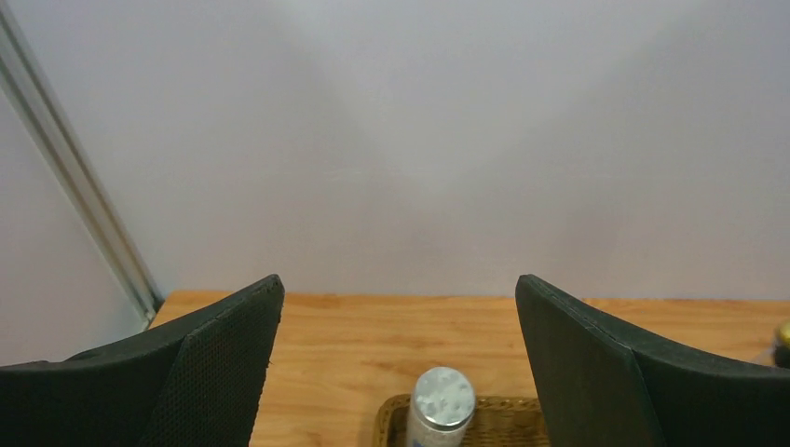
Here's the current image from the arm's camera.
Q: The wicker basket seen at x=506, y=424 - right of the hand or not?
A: Yes.
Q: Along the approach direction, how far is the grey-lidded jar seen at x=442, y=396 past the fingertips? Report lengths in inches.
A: 1.5 inches.
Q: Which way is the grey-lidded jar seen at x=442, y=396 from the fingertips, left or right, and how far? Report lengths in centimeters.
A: 3.7 centimeters to the right.
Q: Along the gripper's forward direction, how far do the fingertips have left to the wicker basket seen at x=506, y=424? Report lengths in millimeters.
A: 50 millimeters.
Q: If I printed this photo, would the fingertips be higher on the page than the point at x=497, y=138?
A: No.
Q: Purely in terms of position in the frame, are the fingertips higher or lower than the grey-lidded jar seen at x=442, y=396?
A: Higher.
